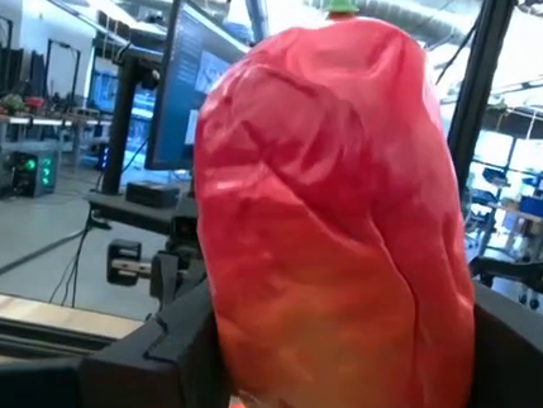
d(the fruit at (332, 226), pixel (117, 352)) (m)	0.041
pixel (533, 82) to pixel (14, 162) straight line (m)	6.247
real distance pixel (500, 309) to pixel (208, 121) (m)	0.072
